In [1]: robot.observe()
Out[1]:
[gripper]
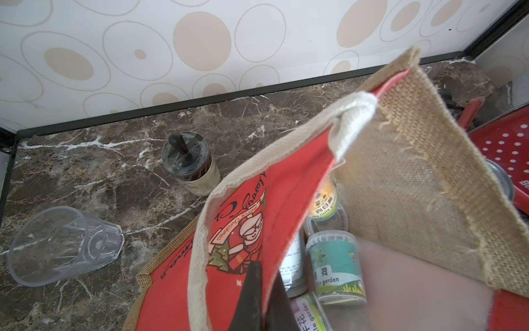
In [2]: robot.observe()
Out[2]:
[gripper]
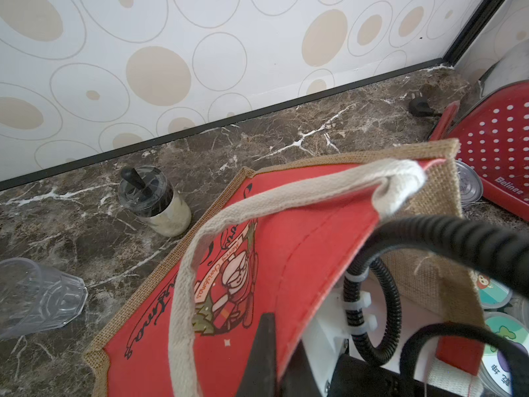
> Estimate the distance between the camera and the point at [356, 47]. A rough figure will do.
Somewhere near 50 cm.
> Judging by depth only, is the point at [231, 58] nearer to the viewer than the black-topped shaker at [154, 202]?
nope
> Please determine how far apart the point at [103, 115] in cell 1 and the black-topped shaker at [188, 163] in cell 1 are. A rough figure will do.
~32 cm
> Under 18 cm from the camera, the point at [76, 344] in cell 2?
nope
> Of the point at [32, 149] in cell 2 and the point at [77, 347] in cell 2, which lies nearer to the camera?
I'd say the point at [77, 347] in cell 2.
